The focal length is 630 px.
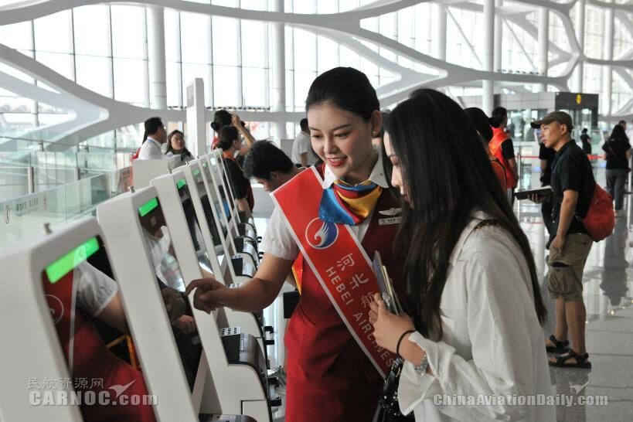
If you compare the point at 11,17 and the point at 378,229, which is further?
the point at 11,17

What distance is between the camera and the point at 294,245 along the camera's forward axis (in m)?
1.83

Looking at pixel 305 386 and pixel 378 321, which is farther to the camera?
pixel 305 386

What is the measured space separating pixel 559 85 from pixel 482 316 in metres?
35.0

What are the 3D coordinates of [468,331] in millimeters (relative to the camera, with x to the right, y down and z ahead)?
(311, 246, 1279)

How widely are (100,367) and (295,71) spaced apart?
24618 millimetres

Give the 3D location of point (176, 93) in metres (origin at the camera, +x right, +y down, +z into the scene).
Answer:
(-4.82, -4.06, 21.59)

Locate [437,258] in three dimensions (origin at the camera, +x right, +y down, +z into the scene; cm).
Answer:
(26, 10, 135)

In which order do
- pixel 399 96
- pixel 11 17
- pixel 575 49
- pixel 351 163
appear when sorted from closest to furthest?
pixel 351 163
pixel 11 17
pixel 399 96
pixel 575 49

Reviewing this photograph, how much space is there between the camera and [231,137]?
593 centimetres

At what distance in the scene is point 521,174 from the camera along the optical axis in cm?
1577

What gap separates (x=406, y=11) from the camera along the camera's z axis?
29.6m

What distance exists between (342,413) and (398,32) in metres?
29.3

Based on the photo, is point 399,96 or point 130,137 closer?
point 130,137

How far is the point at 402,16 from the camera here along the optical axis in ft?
96.8

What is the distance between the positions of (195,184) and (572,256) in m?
2.88

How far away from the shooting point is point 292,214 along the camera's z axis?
5.90 feet

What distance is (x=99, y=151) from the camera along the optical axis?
1317 cm

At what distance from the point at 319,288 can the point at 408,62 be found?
1213 inches

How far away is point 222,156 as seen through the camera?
5.76 m

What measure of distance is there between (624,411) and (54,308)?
3466 millimetres

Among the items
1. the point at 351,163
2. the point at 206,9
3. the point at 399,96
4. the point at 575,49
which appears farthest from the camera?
the point at 575,49

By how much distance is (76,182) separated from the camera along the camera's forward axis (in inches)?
303
